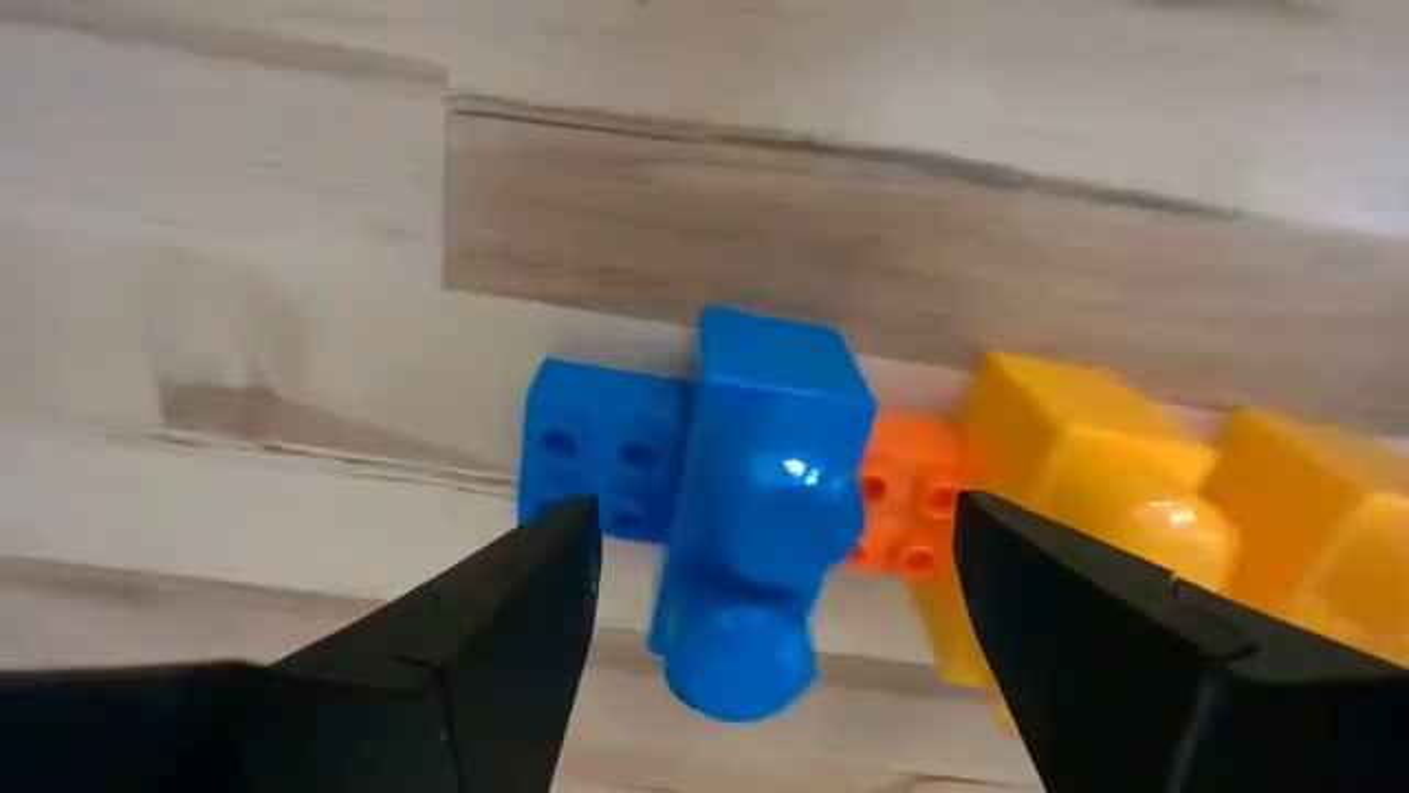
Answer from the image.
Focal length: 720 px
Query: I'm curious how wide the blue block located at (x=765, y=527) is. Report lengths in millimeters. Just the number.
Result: 33
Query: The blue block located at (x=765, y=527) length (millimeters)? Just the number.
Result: 79
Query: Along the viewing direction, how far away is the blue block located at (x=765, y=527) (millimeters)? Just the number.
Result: 120
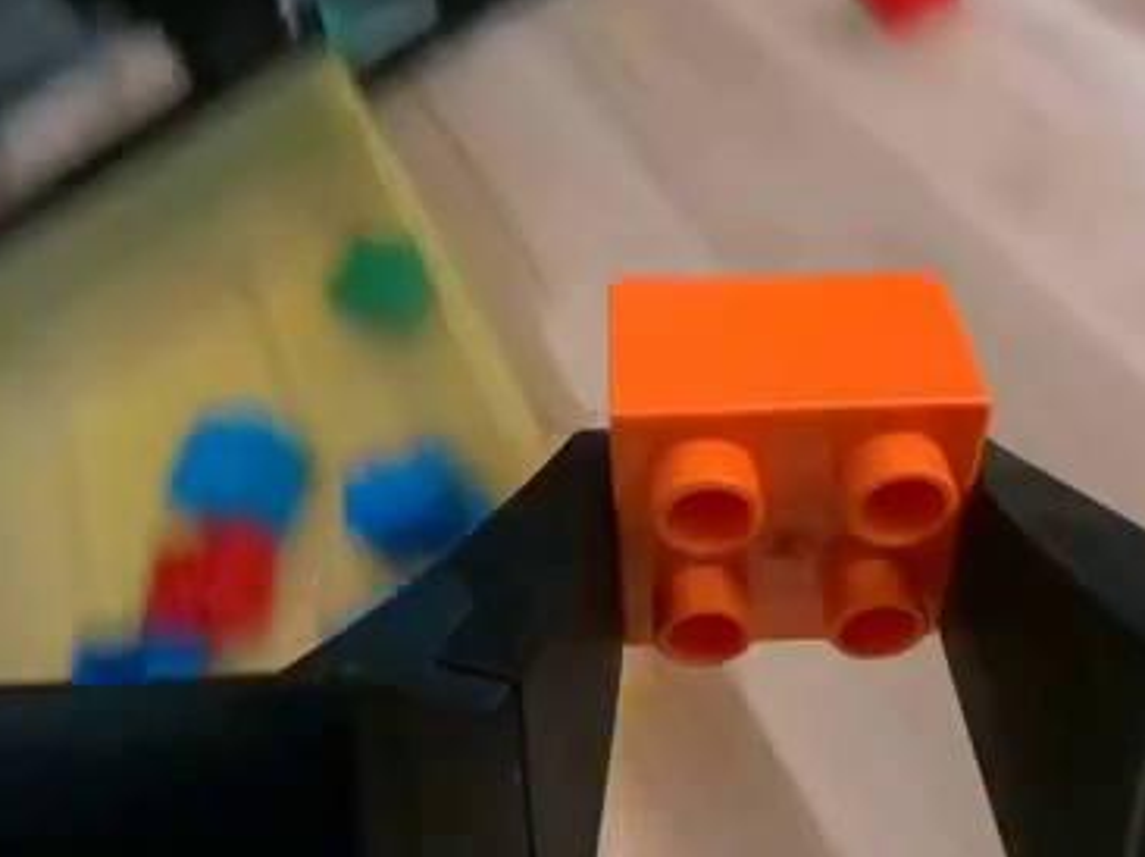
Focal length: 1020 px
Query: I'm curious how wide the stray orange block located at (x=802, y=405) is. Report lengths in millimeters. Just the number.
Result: 31
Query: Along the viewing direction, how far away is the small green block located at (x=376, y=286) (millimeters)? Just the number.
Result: 364
